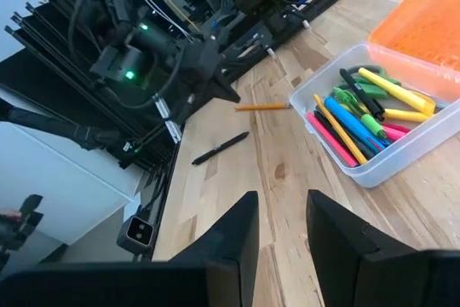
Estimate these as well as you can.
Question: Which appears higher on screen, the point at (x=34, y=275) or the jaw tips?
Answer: In the frame, the jaw tips appear higher than the point at (x=34, y=275).

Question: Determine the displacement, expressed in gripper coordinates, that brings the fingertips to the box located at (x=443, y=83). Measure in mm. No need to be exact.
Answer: Measured from the fingertips in the tool frame, the box located at (x=443, y=83) lies 170 millimeters right, 26 millimeters up and 175 millimeters forward.

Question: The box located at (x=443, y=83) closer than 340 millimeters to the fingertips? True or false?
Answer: True

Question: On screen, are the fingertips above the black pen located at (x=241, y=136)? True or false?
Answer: False.

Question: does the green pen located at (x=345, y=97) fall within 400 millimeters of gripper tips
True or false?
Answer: True

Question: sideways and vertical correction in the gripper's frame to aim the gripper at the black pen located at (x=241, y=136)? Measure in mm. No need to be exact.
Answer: In the gripper's frame, pointing the fingers straight at the black pen located at (x=241, y=136) calls for a shift of 37 millimeters left and 92 millimeters down.

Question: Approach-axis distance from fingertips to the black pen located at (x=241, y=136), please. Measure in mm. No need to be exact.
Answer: Counting only the direction the gripper points, the black pen located at (x=241, y=136) is ahead of the jaw tips by 386 millimeters.

